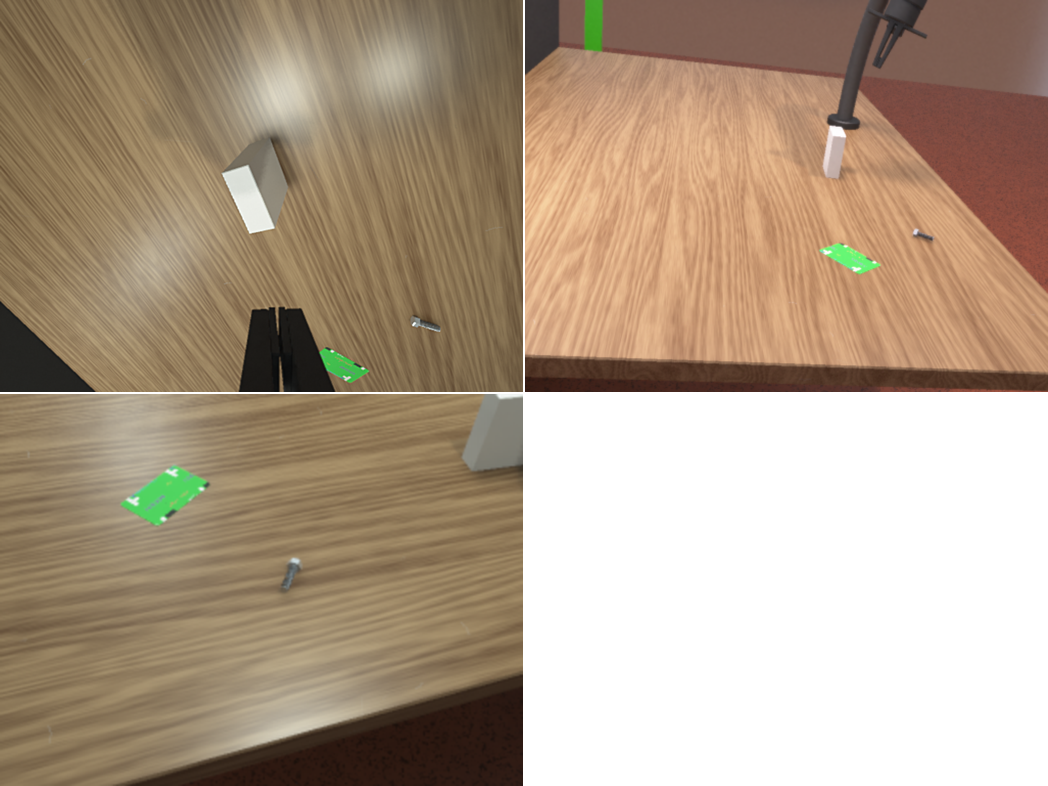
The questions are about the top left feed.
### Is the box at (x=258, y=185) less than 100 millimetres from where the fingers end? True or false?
false

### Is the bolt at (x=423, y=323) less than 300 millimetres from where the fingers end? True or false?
false

